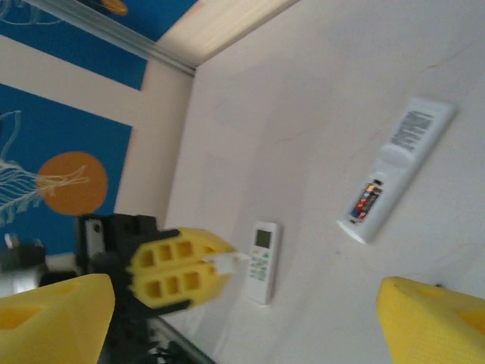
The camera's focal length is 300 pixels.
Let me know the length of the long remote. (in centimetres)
Approximately 18.2cm.
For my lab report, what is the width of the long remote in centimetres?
Approximately 4.6cm.
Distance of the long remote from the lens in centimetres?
Approximately 34.1cm.
